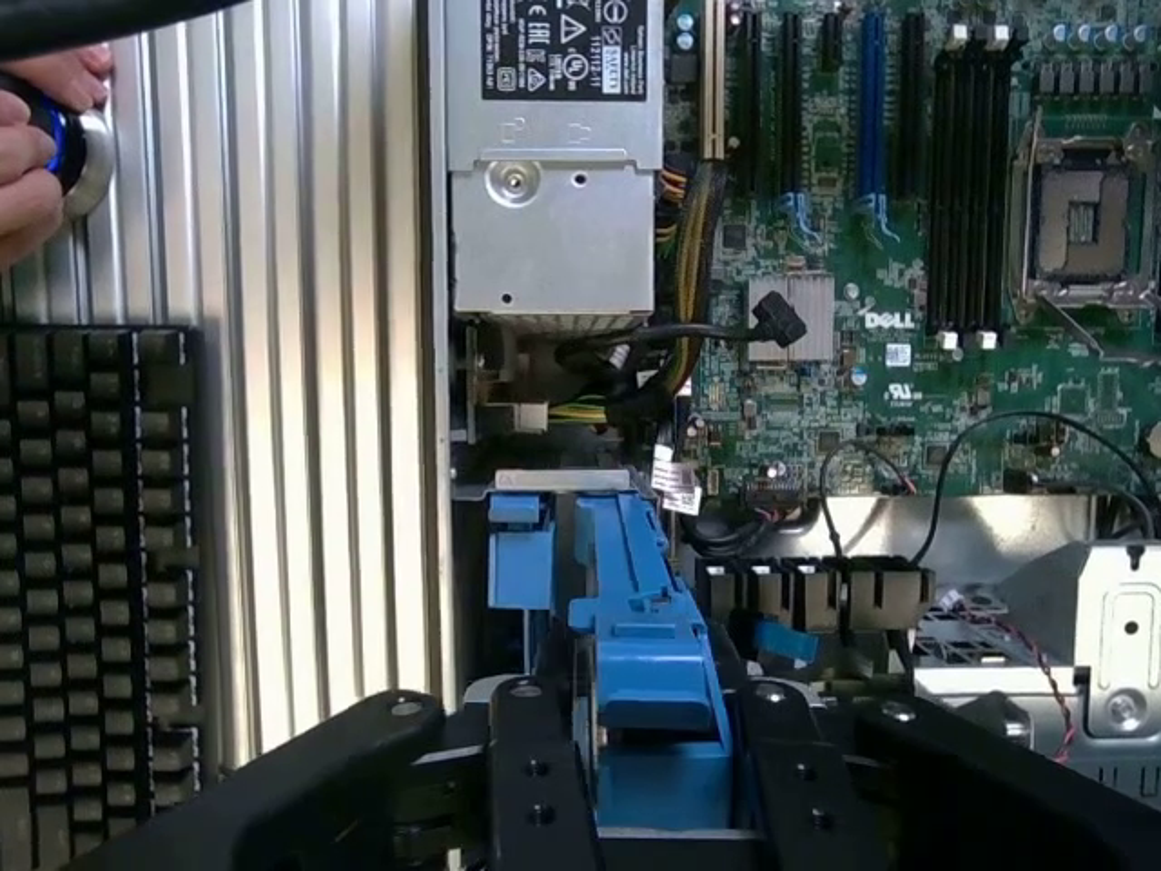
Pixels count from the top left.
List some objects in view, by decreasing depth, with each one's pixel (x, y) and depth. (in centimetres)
black keyboard: [100, 733], 37.2 cm
green motherboard: [955, 204], 36.9 cm
black power connector: [779, 322], 31.0 cm
metal power supply: [556, 111], 21.8 cm

